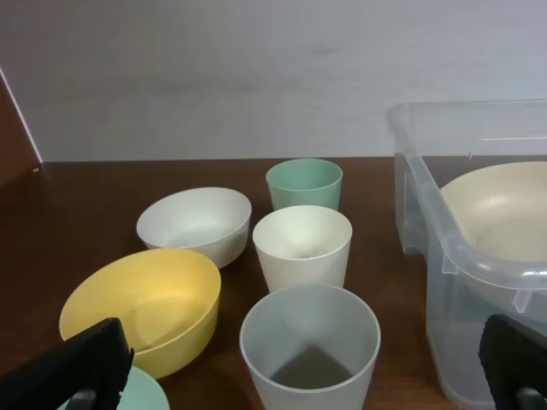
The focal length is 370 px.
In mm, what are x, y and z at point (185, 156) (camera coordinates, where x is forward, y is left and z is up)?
(672, 154, 85)

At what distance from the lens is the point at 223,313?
0.339 meters

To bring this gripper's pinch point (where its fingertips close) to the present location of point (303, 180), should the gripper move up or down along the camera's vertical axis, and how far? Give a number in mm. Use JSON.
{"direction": "up", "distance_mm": 61}

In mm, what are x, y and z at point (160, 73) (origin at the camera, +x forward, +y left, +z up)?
(610, 179, 210)

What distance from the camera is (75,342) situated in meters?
0.081

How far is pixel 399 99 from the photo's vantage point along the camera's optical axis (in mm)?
562

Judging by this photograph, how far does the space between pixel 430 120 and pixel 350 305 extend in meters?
0.242

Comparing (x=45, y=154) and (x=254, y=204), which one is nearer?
(x=254, y=204)

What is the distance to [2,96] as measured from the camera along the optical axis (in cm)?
65.8

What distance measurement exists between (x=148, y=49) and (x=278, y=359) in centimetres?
52.7

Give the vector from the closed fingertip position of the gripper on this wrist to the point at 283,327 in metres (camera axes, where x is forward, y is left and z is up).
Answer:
(0.149, 0.002, -0.047)

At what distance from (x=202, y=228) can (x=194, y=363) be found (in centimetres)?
18.5

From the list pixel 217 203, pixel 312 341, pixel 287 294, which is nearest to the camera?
pixel 287 294

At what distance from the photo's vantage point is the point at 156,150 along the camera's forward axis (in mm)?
677

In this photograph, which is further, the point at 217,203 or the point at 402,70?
the point at 402,70

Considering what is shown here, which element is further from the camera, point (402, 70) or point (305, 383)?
point (402, 70)

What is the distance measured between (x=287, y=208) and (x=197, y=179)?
1.013ft

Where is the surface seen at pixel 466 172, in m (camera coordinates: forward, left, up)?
(0.400, -0.219, 0.037)

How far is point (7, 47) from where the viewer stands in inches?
25.00

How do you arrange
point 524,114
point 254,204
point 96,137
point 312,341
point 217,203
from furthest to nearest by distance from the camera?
1. point 96,137
2. point 254,204
3. point 217,203
4. point 524,114
5. point 312,341

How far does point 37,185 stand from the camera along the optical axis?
0.645 meters

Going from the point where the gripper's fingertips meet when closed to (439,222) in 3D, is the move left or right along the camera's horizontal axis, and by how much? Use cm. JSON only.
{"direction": "right", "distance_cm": 8.5}

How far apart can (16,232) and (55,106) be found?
262 mm

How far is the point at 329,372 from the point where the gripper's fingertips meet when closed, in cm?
18.5

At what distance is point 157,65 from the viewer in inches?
23.76

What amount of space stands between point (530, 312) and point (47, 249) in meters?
0.495

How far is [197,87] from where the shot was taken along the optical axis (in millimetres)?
609
